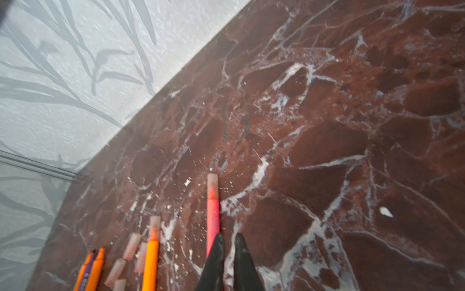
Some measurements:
L/R offset to the orange pen at (149, 282) from the tips? Measure in inches. Format: JSON Positive means right.
Answer: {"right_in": -4.0}
How far left or right of the fingertips is the pen cap at (134, 239)? Measure in inches. Format: JSON Positive means right.
Answer: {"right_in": -6.1}
As seen by the hand camera, should the hand move up or down to line up on the orange pen at (149, 282)? Format: JSON
Answer: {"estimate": "down"}
Is my end effector aligned on the red-pink pen at (212, 178) inside 1 inch? Format: JSON
Answer: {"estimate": false}
How much further along its pointing direction must the tool tip go to reach the level of the pen cap at (134, 239)? Measure in inches. Format: JSON
Answer: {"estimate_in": 4.9}
